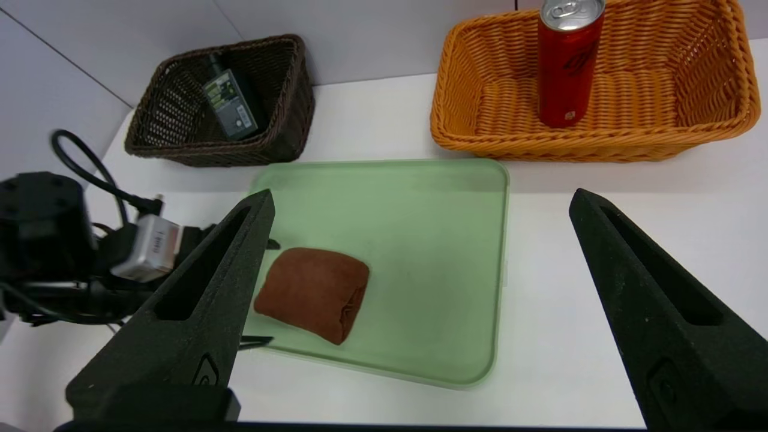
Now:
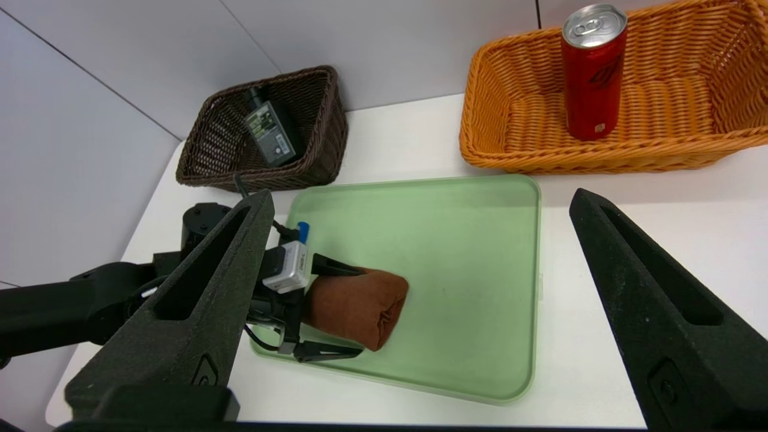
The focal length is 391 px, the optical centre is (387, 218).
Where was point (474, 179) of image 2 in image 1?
[443, 161]
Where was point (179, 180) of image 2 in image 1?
[128, 150]
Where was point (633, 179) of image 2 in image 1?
[599, 169]
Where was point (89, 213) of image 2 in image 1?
hidden
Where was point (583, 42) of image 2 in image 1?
[560, 25]
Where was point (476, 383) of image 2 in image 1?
[437, 367]
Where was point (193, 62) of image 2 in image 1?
[145, 20]
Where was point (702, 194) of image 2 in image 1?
[662, 185]
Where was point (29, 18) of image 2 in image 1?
out of view
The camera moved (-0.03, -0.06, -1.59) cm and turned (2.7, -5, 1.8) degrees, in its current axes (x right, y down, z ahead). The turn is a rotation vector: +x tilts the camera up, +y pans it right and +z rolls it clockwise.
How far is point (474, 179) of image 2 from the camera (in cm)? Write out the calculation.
Match in image 1: (443, 161)
Lens distortion: small
Corrected for the turn = (443, 161) rotated by (-2.7, 5, -1.8) degrees = (476, 177)
Disparity in x = 476 - 474 = 2 px, too small to triangulate
Depth by eye ≈ 52.2 cm
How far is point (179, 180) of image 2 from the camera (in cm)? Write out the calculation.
Match in image 1: (128, 150)
Lens distortion: small
Corrected for the turn = (128, 150) rotated by (-2.7, 5, -1.8) degrees = (174, 179)
Disparity in x = 174 - 179 = -5 px, too small to triangulate
Depth by eye ≈ 64.2 cm
